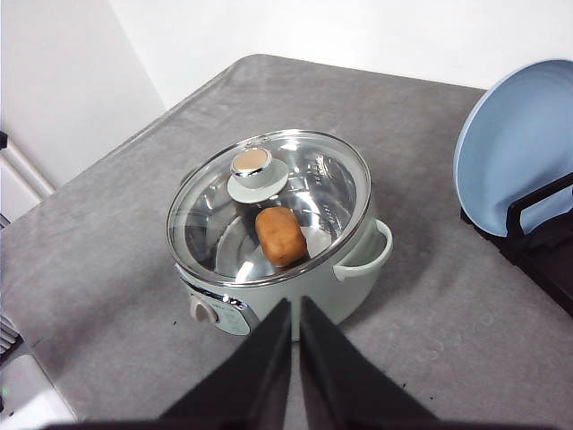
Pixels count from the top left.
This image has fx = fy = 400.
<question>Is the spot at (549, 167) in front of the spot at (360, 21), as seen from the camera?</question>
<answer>Yes</answer>
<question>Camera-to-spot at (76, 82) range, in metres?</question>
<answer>About 1.368m.</answer>
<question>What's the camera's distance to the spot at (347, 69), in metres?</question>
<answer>It's roughly 0.885m from the lens.</answer>
